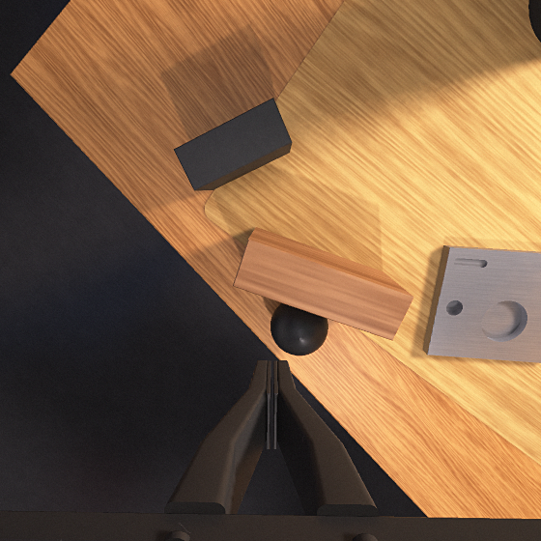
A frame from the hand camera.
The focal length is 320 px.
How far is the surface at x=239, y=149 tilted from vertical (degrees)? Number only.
90
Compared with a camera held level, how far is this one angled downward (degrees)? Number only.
75
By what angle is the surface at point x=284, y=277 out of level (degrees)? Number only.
0
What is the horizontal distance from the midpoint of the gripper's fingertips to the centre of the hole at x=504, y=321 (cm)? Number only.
23.8
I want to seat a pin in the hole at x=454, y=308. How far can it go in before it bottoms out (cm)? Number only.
0.9
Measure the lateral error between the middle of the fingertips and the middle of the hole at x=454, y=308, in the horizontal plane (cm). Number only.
18.4
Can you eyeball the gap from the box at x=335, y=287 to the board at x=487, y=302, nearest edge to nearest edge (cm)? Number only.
5.6
